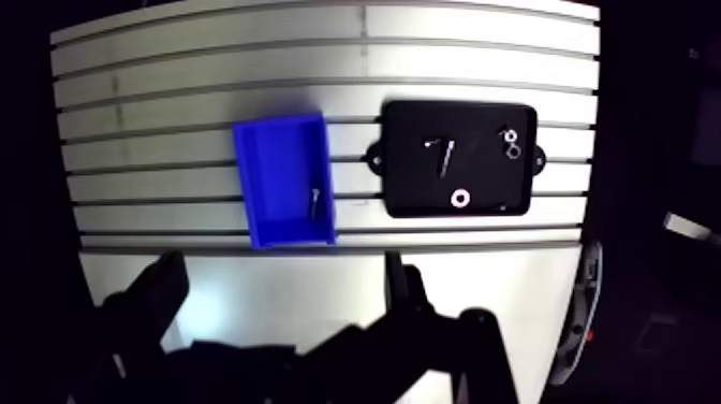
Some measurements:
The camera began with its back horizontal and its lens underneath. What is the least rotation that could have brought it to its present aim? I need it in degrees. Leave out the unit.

17

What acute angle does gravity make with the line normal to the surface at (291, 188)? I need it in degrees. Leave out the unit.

1

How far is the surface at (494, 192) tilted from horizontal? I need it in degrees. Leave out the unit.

2

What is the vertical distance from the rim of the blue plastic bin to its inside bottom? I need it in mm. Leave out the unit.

70

